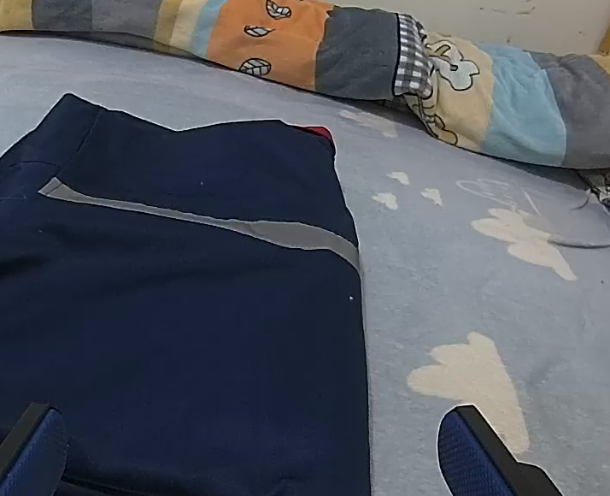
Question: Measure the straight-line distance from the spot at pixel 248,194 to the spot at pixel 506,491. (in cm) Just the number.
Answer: 30.8

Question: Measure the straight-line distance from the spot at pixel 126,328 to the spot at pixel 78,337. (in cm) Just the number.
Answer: 2.5

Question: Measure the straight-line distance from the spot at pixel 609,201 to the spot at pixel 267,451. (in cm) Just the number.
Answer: 76.6

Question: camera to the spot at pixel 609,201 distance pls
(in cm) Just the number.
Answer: 75.8

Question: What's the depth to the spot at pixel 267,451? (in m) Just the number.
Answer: 0.217

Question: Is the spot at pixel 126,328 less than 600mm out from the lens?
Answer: Yes

